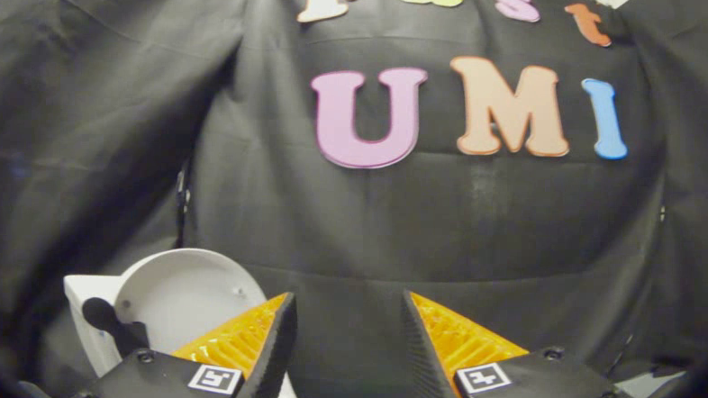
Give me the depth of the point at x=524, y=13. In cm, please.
64.4 cm
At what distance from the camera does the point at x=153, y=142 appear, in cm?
58.6 cm
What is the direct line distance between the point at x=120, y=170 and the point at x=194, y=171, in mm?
231 mm
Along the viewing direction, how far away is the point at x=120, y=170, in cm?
50.8 cm
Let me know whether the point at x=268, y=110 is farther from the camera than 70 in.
no
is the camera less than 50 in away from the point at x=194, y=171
yes
